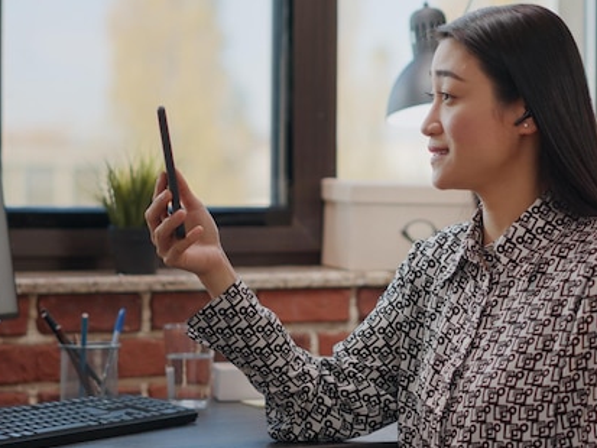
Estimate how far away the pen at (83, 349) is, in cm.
190.0
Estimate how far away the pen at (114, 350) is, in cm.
195.2
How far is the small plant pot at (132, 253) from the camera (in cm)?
216.8
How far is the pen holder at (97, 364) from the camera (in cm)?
190.4
